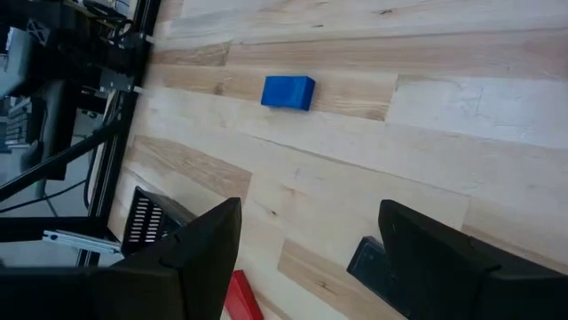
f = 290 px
open gripper how much for the blue block at (288, 89)?

Something like 3.5 cm.

Identify the one closer to the camera: the black basket at (169, 214) or the red block at (241, 305).

The red block is nearer the lens.

depth from camera for the blue block at (288, 89)

31.7 cm or so.

